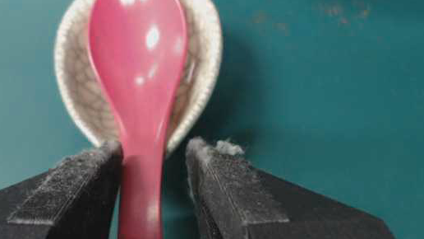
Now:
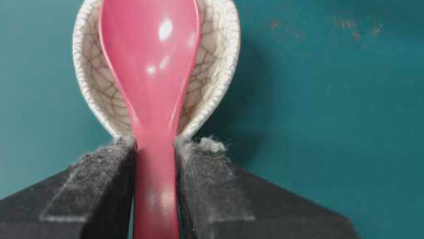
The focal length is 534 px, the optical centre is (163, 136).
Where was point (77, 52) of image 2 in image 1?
[60, 69]
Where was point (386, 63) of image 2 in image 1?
[376, 46]
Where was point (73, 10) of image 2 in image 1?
[54, 25]
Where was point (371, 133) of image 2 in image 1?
[365, 120]
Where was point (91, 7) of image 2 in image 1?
[71, 23]
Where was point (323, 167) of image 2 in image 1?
[318, 160]
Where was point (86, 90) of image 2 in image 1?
[71, 106]
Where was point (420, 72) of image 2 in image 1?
[411, 53]
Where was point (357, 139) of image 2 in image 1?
[351, 128]
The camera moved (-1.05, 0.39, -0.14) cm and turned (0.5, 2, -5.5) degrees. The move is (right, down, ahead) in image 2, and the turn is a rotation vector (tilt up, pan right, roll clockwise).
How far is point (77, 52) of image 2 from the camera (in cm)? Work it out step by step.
Match in image 1: (60, 69)
Lens distortion: small
Corrected for the turn = (60, 69) rotated by (-0.5, -2, 5.5) degrees = (47, 63)
Shift in x = 47 − 77 = -30 px
Pixels from centre = 47 − 163 = -116 px
Depth = (focal length × move right − pixels from centre × move ahead) / shift = (534 × (-1.05) − (-116) × (-0.14)) / (-30) = (-560.7 − 16.24) / (-30) = -576.94 / (-30) = 19.2 cm
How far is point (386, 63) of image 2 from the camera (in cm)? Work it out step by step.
Match in image 1: (376, 46)
Lens distortion: small
Corrected for the turn = (376, 46) rotated by (-0.5, -2, 5.5) degrees = (362, 72)
Shift in x = 362 − 386 = -24 px
Pixels from centre = 362 − 163 = 199 px
Depth = (focal length × move right − pixels from centre × move ahead) / shift = (534 × (-1.05) − 199 × (-0.14)) / (-24) = (-560.7 − (-27.86)) / (-24) = -532.84 / (-24) = 22.2 cm
